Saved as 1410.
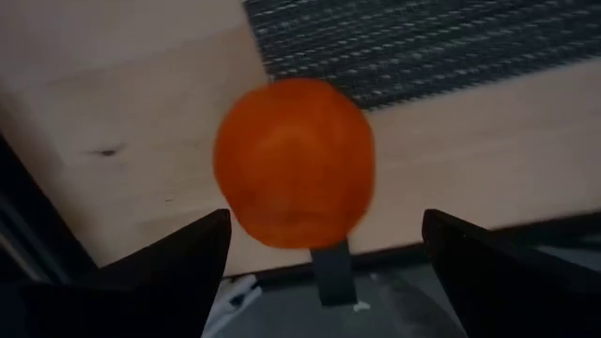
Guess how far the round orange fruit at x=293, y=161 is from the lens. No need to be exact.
4 in
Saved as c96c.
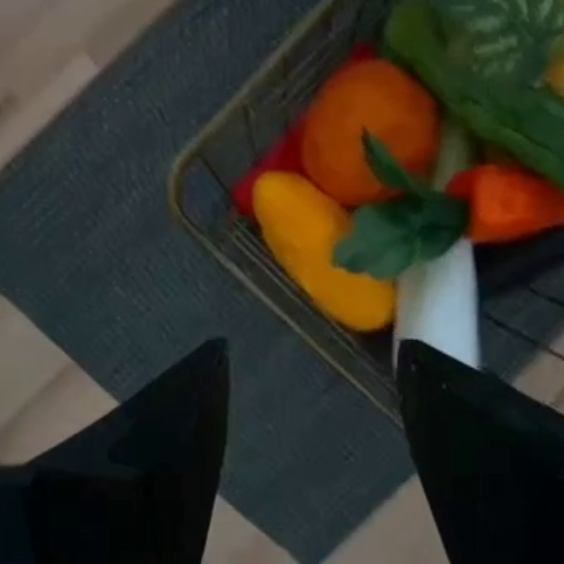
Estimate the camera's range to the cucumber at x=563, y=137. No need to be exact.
9 in
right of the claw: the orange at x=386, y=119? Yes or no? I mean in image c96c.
Yes
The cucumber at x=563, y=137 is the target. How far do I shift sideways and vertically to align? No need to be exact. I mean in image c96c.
Right by 5 in, then up by 1 in
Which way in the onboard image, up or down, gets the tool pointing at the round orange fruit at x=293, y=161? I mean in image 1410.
Up
